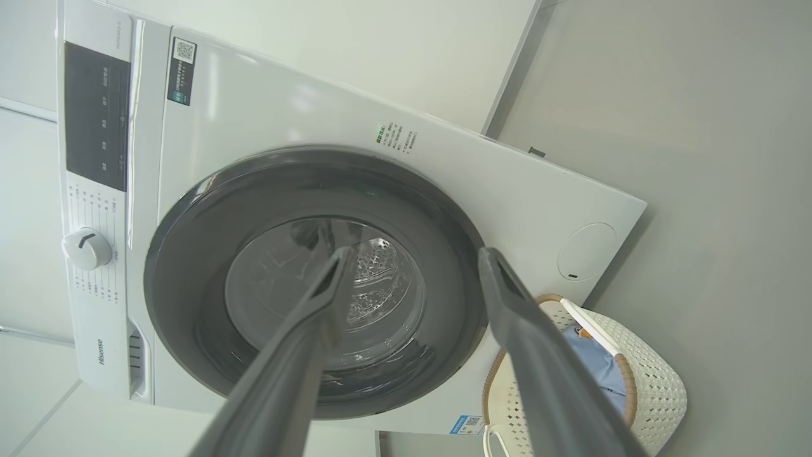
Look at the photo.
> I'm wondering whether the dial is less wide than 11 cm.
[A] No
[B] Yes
[B]
